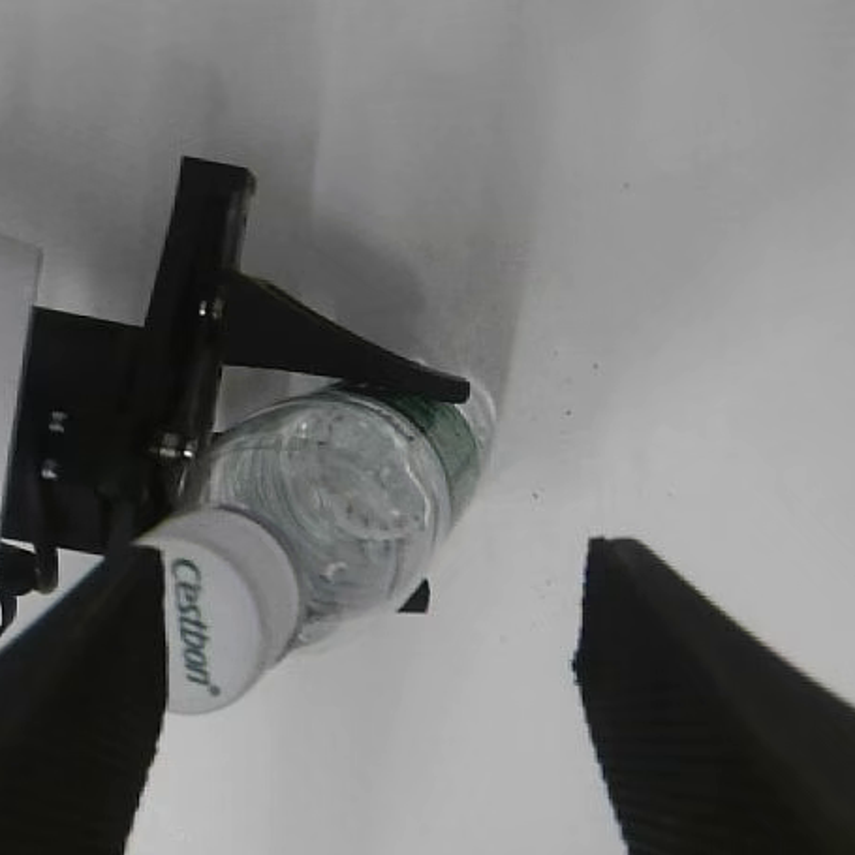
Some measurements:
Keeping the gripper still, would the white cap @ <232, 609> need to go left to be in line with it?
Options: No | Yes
No
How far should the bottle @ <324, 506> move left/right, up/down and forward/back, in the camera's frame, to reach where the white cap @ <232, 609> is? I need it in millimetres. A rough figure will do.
Left: 11 millimeters, down: 11 millimeters and back: 57 millimeters.
